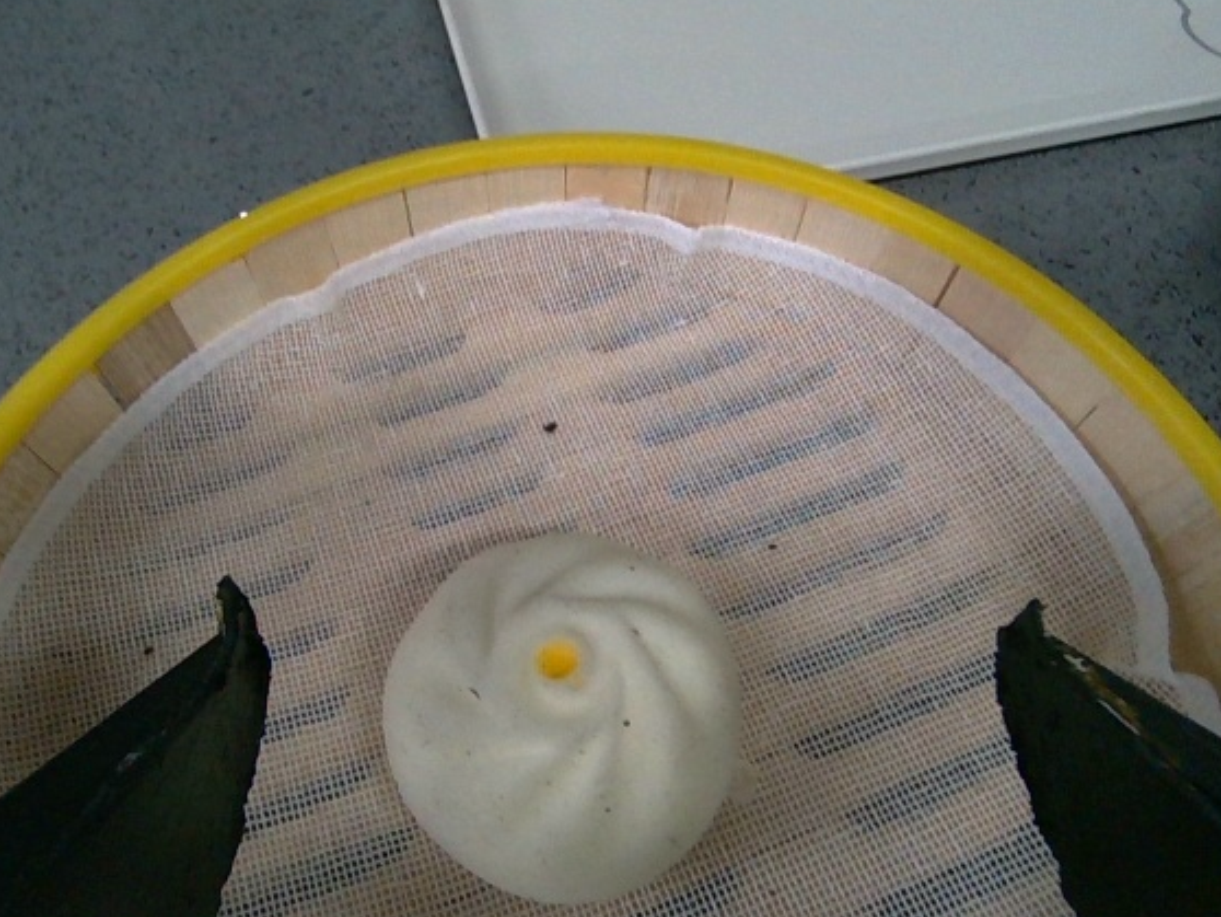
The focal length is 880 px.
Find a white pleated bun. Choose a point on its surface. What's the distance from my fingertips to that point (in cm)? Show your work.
Where the fingertips would meet: pixel (622, 651), depth ≈ 10.2 cm
White pleated bun: pixel (563, 716), depth ≈ 12.2 cm
Forward = object depth - fingertip depth = 12.2 - 10.2 = 2.0 cm
Right of the fingertips ≈ -0.6 cm
Down from the fingertips ≈ 1.4 cm
Straight-line distance = √(forward² + right² + down²) = √(2.0² + (-0.6)² + 1.4²) = 2.5 cm
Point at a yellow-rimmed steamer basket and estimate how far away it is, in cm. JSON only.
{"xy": [110, 314], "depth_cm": 15.8}
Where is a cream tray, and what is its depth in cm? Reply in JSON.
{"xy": [832, 38], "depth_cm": 30.6}
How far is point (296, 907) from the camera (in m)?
0.139
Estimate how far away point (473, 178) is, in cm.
18.1
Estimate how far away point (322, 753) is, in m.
0.152
